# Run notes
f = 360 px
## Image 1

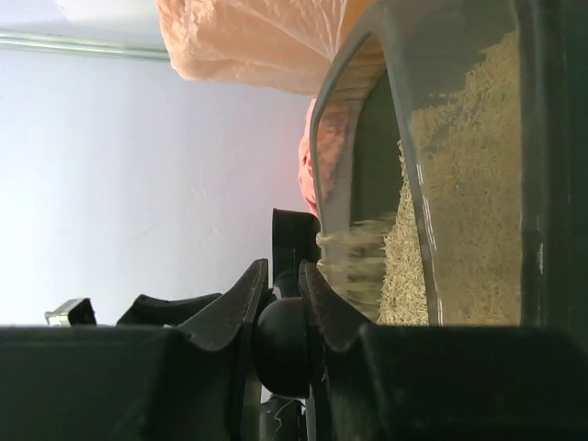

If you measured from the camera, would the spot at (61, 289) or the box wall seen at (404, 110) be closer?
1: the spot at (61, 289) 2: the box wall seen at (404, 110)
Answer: 2
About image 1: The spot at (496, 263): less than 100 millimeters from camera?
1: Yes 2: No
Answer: 2
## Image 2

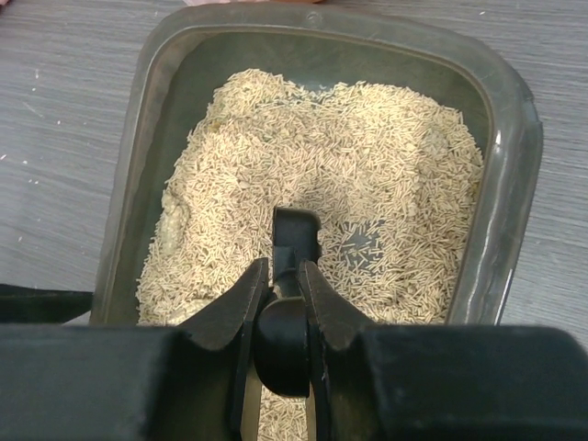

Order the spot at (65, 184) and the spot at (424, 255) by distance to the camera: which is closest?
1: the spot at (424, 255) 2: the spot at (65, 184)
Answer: 1
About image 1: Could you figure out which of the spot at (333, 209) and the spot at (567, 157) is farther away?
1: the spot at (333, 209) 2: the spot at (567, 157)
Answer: 1
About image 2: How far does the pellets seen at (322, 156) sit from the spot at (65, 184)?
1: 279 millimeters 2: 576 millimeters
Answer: 1
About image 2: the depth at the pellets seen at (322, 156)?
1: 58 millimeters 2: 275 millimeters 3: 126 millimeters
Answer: 2
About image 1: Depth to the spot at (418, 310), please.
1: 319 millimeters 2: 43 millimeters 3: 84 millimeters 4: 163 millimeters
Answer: 1
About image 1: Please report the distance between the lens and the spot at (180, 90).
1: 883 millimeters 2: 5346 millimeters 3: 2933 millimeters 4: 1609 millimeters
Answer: 1
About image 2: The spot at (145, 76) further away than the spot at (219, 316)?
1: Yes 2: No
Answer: 1
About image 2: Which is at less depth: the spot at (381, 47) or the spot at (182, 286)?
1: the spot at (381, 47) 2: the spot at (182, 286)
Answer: 1
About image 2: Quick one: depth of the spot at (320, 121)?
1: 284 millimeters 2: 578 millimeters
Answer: 1
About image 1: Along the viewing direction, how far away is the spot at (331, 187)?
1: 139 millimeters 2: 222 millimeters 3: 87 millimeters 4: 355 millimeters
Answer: 4
